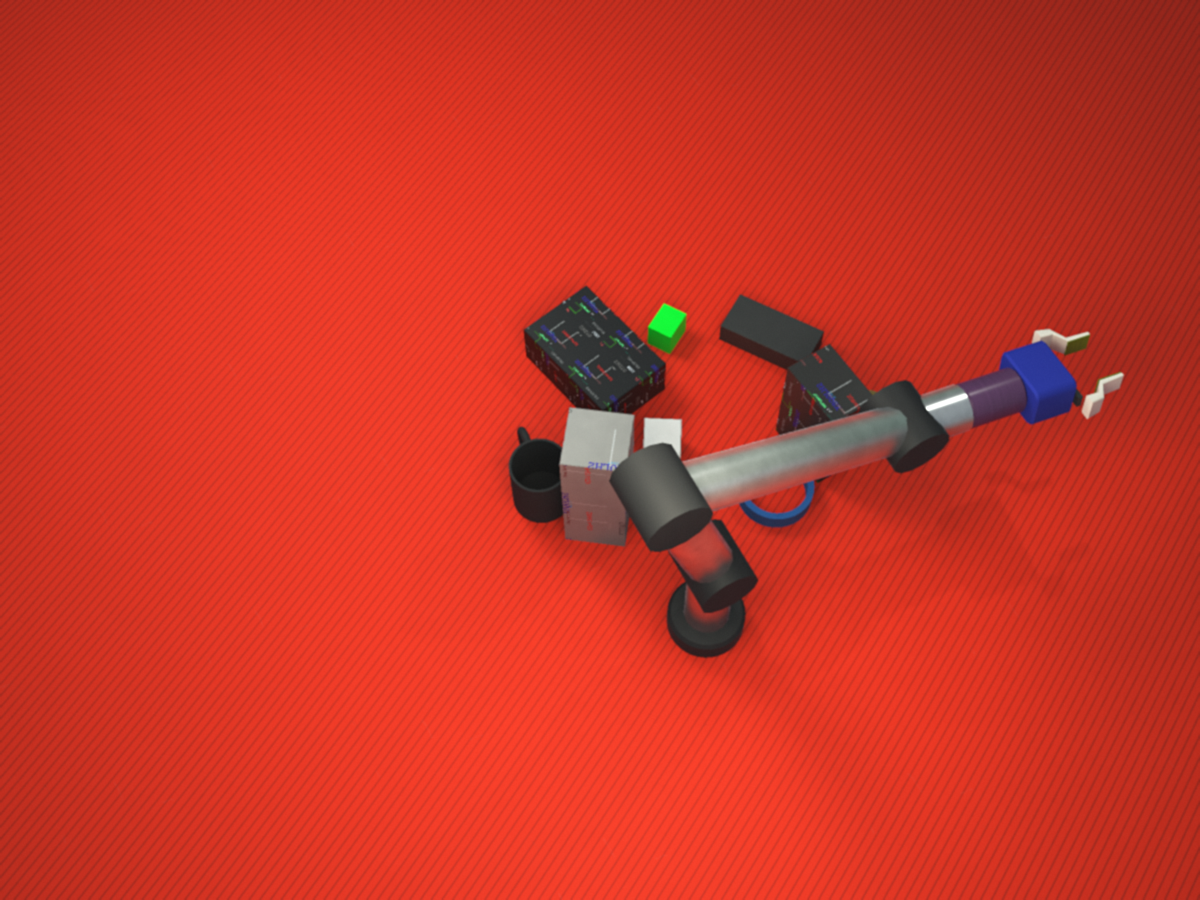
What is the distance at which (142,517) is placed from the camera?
1.793 m

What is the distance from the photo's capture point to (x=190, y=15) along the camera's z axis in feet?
7.142

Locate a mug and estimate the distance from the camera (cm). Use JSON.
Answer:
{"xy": [536, 474], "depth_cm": 181.0}

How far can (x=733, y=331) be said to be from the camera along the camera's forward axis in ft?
6.133

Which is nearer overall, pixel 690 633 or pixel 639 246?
pixel 690 633

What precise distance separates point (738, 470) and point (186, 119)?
111.0 cm

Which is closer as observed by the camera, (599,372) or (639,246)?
(599,372)

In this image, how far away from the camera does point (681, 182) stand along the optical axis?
2022 millimetres

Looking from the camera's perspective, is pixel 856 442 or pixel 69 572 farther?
pixel 69 572

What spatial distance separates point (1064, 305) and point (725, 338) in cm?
44.7

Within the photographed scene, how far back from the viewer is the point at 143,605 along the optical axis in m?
1.739

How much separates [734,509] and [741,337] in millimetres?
230

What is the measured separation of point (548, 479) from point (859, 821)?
0.543 metres

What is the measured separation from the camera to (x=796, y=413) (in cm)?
175.2

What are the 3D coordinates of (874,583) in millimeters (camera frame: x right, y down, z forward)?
(324, 158, 1742)

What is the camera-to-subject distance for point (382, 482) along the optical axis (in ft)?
5.944

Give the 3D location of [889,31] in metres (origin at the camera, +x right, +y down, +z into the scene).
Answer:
(0.421, -0.609, 2.147)

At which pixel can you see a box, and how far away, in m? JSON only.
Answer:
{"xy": [769, 333], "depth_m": 1.867}

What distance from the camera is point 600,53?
2133 millimetres
